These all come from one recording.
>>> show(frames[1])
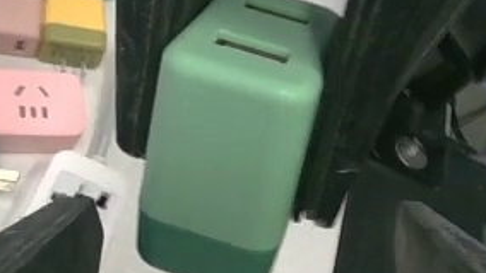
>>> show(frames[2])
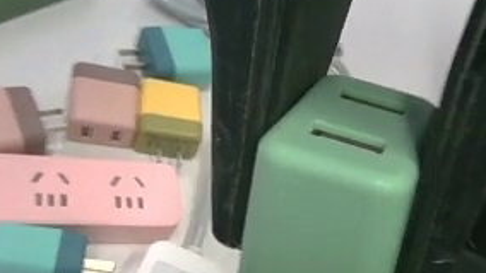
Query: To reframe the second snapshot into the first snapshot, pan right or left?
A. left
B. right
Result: B
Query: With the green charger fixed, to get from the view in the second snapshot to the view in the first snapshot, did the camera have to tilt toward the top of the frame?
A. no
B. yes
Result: A
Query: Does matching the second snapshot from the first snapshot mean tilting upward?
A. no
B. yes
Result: B
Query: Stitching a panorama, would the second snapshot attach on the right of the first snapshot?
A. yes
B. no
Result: B
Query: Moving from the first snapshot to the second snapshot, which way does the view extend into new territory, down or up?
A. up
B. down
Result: A
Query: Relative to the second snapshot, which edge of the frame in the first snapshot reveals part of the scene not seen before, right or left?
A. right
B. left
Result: A
